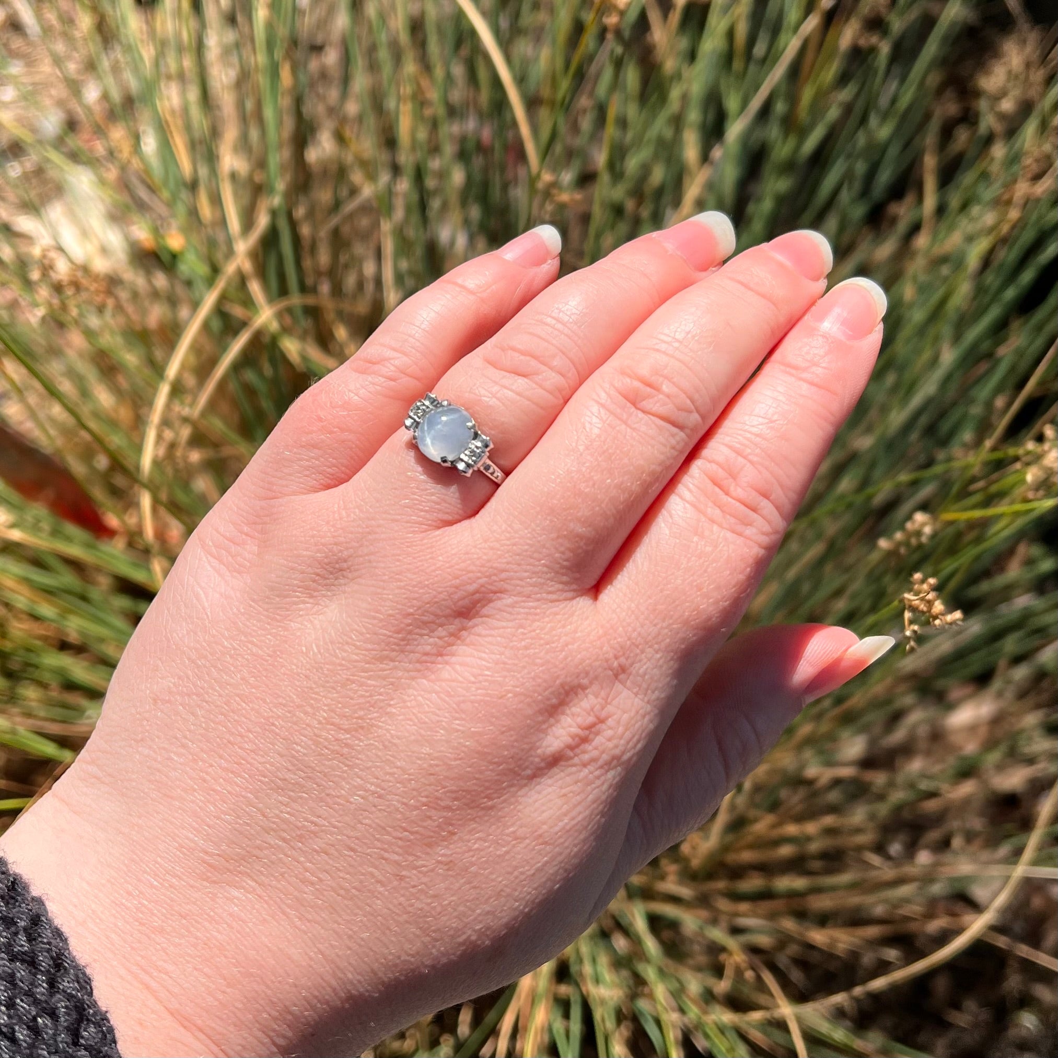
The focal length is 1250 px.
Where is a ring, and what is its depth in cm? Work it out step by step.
Pixel: (451, 437)
Edges: (411, 405), (502, 479)
Span in pixels = sqrt((502 - 411)^2 + (479 - 405)^2) = 117 px
Physical span ≈ 1.8 cm
Distance from the camera = focal length * physical span / span in pixels = 1250 * 1.8 / 117 = 19.2 cm
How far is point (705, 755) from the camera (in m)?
0.21
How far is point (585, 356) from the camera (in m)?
0.20
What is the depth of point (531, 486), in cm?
19.1
